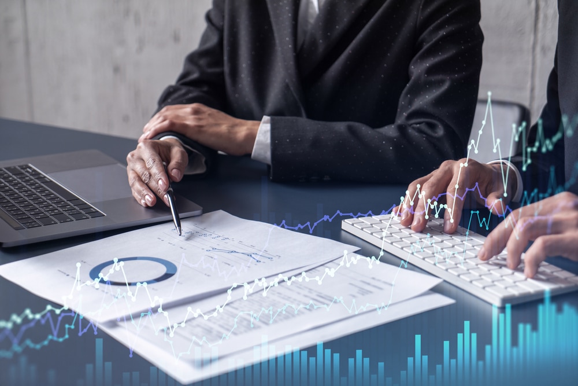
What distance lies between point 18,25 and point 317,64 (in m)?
2.34

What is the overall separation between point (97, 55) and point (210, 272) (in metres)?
2.44

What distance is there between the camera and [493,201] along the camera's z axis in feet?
2.64

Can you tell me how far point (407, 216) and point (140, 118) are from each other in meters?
2.23

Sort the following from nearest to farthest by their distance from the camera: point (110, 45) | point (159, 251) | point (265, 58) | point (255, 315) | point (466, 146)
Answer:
point (255, 315) < point (159, 251) < point (466, 146) < point (265, 58) < point (110, 45)

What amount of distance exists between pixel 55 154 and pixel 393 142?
651 millimetres

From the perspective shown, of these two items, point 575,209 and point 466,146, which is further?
point 466,146

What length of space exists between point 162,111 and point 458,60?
1.88 feet

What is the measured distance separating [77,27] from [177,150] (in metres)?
2.11

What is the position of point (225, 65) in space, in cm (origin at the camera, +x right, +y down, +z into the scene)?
(-14, -29, 131)

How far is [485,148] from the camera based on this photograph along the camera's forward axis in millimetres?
1396

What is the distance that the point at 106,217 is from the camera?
0.78 m

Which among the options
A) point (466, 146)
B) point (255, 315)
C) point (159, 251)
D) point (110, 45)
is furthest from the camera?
point (110, 45)

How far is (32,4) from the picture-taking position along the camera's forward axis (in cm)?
289

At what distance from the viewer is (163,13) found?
2.52 m

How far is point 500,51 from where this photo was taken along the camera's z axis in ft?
5.38

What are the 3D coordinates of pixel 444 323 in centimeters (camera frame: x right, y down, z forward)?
(14, 12, 52)

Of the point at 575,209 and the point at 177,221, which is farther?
the point at 177,221

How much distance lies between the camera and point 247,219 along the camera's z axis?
82 centimetres

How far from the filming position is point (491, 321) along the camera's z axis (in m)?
0.52

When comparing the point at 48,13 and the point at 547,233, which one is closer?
the point at 547,233

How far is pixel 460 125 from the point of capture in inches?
41.8

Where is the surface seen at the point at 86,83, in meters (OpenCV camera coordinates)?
(-1.01, -0.55, 2.87)
